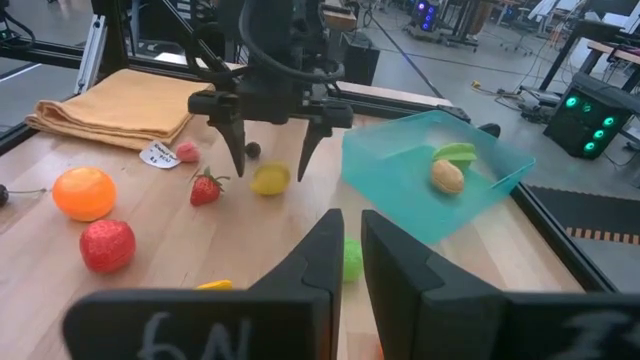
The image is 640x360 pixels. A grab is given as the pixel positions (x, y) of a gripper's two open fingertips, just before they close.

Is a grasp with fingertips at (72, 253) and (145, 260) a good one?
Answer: Yes

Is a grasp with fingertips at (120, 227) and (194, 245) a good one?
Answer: No

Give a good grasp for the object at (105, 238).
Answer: [[70, 269], [149, 244]]

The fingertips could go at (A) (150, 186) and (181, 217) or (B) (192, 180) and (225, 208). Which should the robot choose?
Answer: B

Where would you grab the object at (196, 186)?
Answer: [[191, 180], [226, 207]]

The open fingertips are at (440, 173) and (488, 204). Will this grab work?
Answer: No

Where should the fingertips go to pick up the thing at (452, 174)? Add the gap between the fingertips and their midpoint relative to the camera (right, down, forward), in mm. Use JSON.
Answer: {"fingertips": [[420, 178], [467, 191]], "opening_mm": 73, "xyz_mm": [190, 12, 497]}

